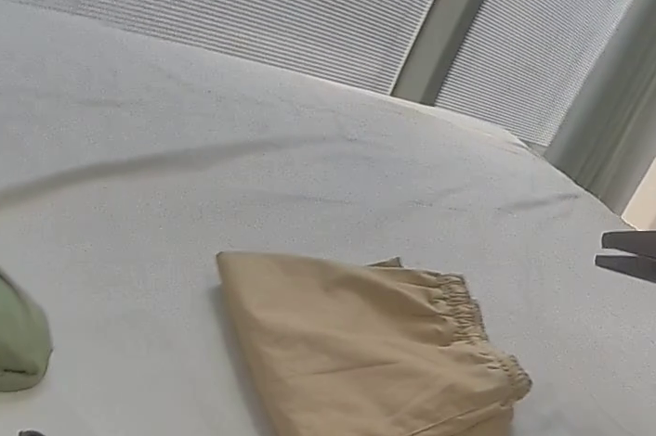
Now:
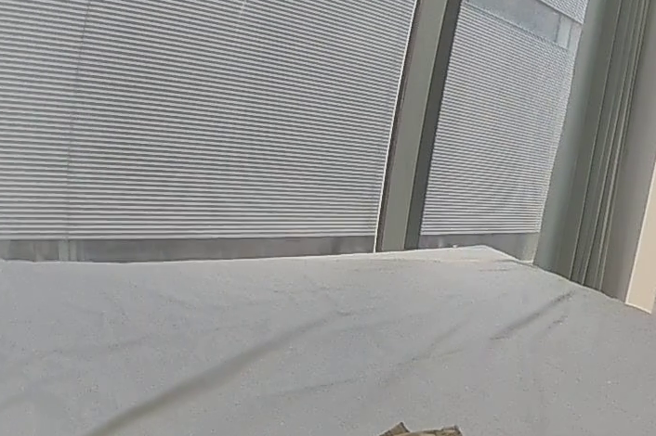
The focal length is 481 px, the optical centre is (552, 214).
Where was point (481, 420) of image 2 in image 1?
[479, 283]
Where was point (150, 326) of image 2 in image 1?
[140, 93]
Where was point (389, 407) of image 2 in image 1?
[384, 241]
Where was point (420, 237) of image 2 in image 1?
[438, 98]
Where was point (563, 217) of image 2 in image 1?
[579, 132]
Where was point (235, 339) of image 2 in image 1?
[230, 130]
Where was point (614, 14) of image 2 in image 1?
out of view
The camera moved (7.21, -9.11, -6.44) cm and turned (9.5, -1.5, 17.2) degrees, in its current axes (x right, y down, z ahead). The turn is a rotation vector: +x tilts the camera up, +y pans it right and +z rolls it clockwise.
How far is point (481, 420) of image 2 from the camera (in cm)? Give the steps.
Match in image 1: (479, 283)
Lens distortion: too large to triangulate
Depth by eye ≈ 70.0 cm
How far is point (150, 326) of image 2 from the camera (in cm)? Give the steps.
Match in image 1: (140, 93)
Lens distortion: too large to triangulate
Depth by eye ≈ 68.7 cm
